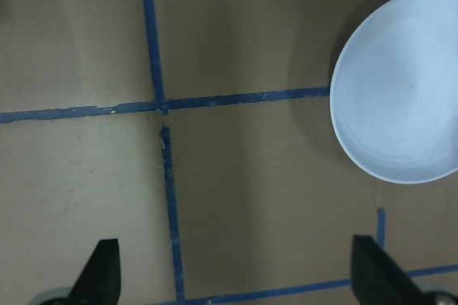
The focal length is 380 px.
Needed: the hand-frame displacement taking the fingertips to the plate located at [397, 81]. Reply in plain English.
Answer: It's 19.3 centimeters right, 6.1 centimeters up and 25.3 centimeters forward.
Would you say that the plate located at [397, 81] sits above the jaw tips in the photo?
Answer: Yes.
